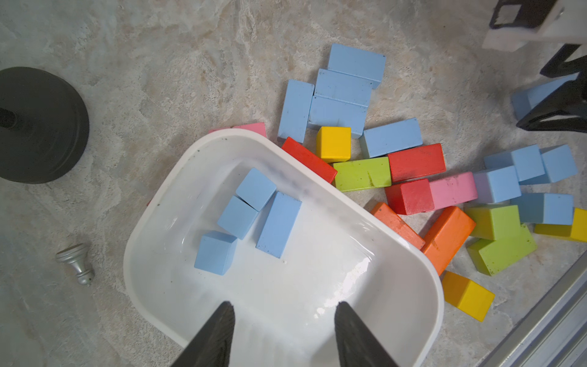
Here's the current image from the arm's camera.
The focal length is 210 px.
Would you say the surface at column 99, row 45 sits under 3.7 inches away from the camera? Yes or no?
no
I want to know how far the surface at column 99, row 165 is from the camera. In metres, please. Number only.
0.220
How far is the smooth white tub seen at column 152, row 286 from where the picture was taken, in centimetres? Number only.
17.2
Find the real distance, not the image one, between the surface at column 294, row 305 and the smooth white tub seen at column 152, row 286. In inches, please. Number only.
5.4
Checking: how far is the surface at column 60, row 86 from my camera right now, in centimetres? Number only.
20.7
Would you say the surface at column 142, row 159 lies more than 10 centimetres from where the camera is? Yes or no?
yes
